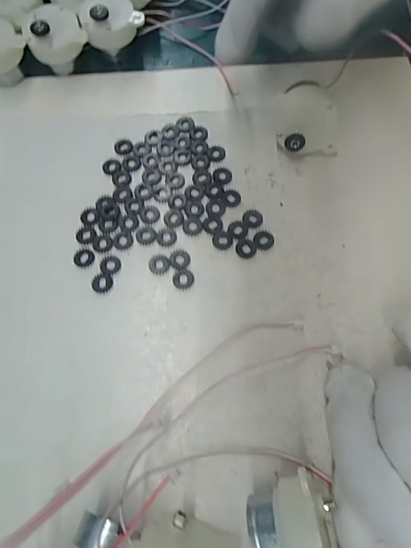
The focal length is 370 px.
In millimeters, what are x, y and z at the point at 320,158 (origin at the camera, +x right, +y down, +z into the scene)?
(65, -65, 208)

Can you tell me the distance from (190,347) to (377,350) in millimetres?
86

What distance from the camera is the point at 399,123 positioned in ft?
0.724

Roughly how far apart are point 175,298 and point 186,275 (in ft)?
0.043

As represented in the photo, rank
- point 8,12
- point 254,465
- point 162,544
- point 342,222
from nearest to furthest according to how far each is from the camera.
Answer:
point 162,544
point 254,465
point 342,222
point 8,12

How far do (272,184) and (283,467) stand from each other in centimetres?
14.0

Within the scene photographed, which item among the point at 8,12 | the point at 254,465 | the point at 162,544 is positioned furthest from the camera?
the point at 8,12

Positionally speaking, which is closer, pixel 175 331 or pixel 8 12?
pixel 175 331

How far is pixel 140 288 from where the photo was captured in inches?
7.34

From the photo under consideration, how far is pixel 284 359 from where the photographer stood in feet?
0.568

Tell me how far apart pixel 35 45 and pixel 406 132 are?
0.222 metres

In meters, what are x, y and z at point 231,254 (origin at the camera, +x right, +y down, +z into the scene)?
(0.013, -0.010, 0.192)

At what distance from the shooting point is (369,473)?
5.15 inches

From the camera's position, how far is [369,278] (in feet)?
0.609

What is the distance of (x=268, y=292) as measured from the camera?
0.185 meters

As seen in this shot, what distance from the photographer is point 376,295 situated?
0.591ft

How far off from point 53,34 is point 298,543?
0.894 feet

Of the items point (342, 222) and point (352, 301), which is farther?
point (342, 222)

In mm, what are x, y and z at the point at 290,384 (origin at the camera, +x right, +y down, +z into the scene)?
(39, 50, 170)

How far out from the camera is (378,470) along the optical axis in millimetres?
130

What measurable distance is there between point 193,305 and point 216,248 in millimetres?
32

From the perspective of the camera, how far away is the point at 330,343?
6.87 inches
